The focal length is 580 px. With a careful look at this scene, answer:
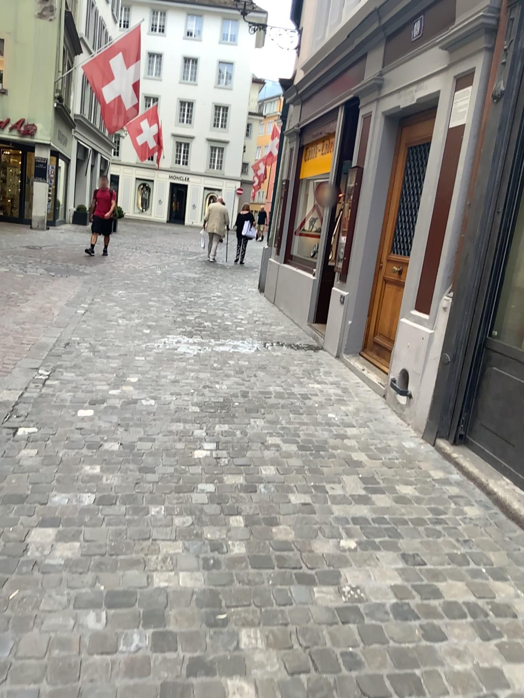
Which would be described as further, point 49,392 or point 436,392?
point 49,392

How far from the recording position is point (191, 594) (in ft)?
6.90

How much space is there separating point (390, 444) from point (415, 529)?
41.7 inches

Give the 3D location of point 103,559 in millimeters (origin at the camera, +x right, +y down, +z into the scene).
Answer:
(-612, 848, 2258)

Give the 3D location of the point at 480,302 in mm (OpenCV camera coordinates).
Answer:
(1315, -232, 3479)

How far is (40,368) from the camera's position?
449 centimetres

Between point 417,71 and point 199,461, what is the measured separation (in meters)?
3.46

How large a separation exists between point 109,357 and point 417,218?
2.73m

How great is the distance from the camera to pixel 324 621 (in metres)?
2.03

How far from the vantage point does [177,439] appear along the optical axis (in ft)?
11.4

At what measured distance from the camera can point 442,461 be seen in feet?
11.6

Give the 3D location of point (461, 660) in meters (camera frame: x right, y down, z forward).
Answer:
(0.66, 1.05, 1.91)

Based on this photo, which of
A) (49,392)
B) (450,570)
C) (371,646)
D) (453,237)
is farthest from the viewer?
(49,392)

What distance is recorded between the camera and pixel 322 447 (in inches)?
140

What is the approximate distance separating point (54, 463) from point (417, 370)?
2.39 m

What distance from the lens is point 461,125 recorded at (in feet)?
12.5

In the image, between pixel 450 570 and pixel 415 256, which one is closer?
pixel 450 570

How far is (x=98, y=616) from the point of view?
194 cm

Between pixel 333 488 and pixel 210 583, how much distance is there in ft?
3.43

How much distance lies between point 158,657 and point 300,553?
2.60 ft

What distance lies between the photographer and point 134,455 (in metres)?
3.19

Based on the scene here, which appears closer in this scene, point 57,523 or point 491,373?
point 57,523

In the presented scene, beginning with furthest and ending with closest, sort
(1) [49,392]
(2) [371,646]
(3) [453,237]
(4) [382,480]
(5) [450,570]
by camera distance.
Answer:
(1) [49,392] > (3) [453,237] > (4) [382,480] > (5) [450,570] > (2) [371,646]
